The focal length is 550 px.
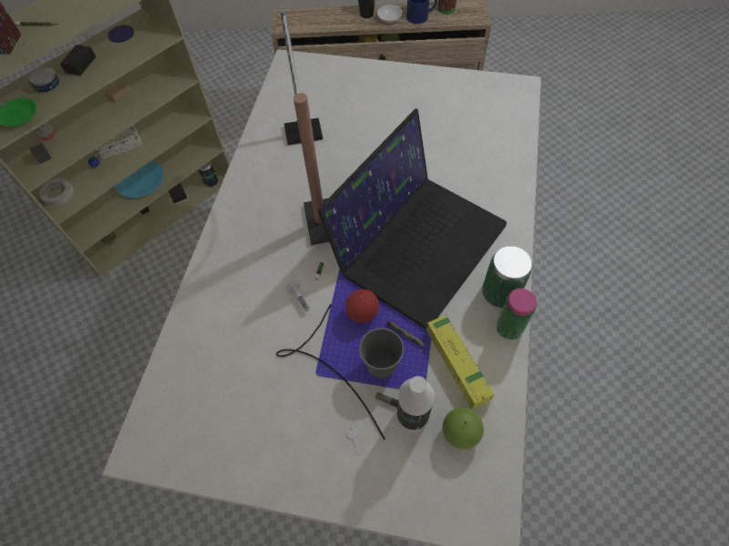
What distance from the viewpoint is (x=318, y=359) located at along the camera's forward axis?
1176 millimetres

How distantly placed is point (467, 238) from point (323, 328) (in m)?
0.406

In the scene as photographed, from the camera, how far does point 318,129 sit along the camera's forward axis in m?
1.504

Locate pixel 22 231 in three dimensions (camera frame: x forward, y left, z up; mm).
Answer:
(2436, 1518, 184)

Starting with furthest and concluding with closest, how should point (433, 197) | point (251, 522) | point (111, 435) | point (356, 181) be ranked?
point (111, 435), point (251, 522), point (433, 197), point (356, 181)

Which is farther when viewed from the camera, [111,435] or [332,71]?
[111,435]

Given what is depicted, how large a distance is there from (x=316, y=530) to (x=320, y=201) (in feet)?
3.716

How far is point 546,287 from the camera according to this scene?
7.290ft

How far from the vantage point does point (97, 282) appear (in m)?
2.292

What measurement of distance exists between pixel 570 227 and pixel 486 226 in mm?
1197

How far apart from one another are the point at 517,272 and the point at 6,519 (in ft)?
6.100

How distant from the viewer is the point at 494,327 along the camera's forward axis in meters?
1.208

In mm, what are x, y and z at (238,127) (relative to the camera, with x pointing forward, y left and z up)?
(2721, 625, 720)

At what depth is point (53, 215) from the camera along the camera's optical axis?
1.996 m

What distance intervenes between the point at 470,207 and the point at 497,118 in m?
0.332

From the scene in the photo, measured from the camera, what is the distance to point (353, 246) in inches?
49.32

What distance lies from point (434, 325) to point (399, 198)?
34.1 cm

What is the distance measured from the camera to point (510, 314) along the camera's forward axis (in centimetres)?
110.1

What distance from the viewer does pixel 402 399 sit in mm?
986

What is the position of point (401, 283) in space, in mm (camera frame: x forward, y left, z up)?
(1254, -84, -24)

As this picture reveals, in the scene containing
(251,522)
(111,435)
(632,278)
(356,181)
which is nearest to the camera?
(356,181)

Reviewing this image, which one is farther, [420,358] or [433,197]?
[433,197]

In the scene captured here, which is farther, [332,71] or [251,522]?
[251,522]
